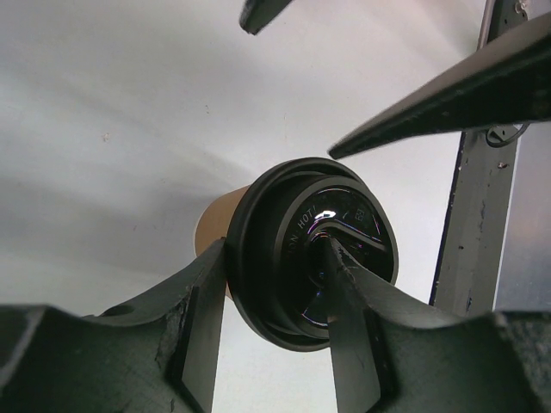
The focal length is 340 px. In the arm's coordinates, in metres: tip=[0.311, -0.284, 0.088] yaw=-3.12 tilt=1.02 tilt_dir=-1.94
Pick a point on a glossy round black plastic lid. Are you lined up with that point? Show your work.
Glossy round black plastic lid: pixel (343, 232)
Going straight down, the gripper lands at: (274, 249)
Error right in the picture ≈ 0.022 m
Error up in the picture ≈ 0.007 m
Picture right, in the arm's axes = (cos(yaw), sin(yaw)) = (cos(-3.12), sin(-3.12)) = (-1.000, -0.022)
Picture up, in the arm's axes = (-sin(yaw), cos(yaw)) = (0.022, -1.000)
Move = error right × picture right + error up × picture up = 0.022 × (-1.000, -0.022) + 0.007 × (0.022, -1.000) = (-0.022, -0.007) m
Goal = tip + move = (0.311, -0.284) + (-0.022, -0.007) = (0.289, -0.291) m
Distance to move = √((-0.022)² + (-0.007)²) = 0.023 m
Lined up (within 0.02 m)? 0.023 ≥ 0.02, so no
